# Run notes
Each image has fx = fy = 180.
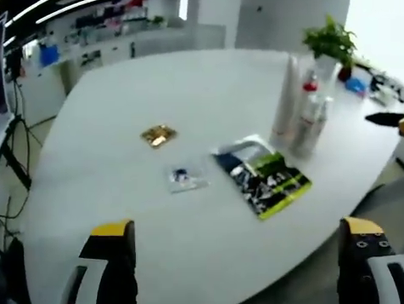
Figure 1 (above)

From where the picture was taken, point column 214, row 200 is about 26 cm away.
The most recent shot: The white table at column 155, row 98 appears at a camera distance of 50 cm.
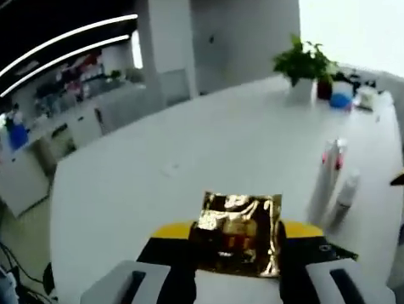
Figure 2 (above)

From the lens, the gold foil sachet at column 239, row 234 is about 11 cm away.
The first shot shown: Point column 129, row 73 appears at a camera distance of 71 cm.
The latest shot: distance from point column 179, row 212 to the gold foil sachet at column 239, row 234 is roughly 30 cm
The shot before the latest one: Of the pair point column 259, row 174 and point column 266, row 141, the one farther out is point column 266, row 141.
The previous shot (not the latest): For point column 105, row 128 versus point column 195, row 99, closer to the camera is point column 105, row 128.
